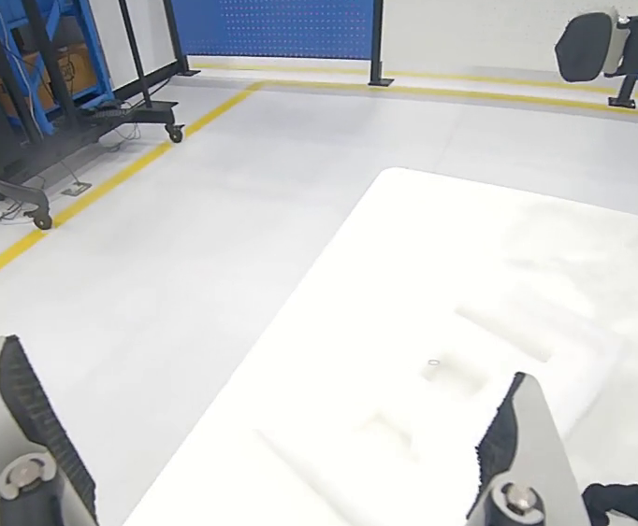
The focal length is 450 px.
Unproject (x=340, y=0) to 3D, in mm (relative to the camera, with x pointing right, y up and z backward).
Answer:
(122, 1601, -3067)

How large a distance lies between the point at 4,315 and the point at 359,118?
210.9cm

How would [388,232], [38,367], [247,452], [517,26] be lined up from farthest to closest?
[517,26] > [38,367] > [388,232] > [247,452]

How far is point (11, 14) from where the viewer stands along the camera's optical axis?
6.874 ft

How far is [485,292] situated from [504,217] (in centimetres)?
24.4

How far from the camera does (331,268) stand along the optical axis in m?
0.579

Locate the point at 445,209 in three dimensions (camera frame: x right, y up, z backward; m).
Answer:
(0.187, 0.076, -0.706)

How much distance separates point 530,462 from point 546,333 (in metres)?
0.404

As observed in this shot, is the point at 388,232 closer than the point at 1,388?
No

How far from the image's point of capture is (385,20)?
3.052 meters

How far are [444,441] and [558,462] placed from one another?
0.891ft

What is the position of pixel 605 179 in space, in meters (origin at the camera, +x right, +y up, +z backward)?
(1.242, 0.355, -2.103)

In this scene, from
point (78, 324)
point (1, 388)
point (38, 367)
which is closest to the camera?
point (1, 388)

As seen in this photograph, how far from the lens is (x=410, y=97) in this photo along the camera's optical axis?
2991mm

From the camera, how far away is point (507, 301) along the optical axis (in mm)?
479

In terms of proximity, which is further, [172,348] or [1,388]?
[172,348]

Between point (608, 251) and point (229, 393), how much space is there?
1.750ft

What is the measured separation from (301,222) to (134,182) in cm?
92.8

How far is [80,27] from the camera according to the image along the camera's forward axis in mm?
2790

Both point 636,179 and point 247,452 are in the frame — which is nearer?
point 247,452

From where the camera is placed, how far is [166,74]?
11.616 ft

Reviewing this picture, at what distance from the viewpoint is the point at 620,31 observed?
408 millimetres

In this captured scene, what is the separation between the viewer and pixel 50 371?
120.1cm
